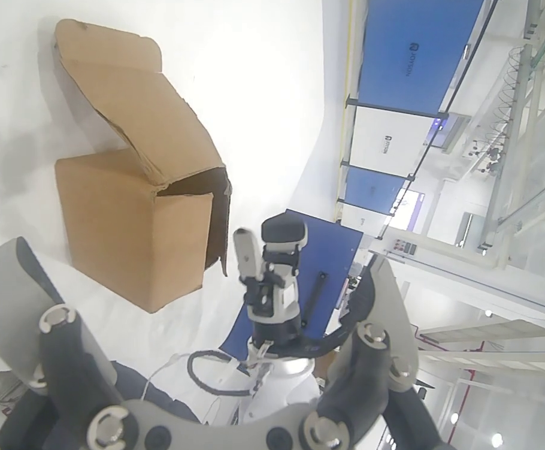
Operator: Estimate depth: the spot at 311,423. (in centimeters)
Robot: about 6.1 cm
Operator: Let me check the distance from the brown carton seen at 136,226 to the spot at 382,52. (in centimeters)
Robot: about 374.3 cm
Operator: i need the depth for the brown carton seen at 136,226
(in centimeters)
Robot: about 14.9 cm
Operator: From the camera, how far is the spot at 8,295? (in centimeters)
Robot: about 7.3 cm
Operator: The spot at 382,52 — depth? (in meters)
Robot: about 3.215 m
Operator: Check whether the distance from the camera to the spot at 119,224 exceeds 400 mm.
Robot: no
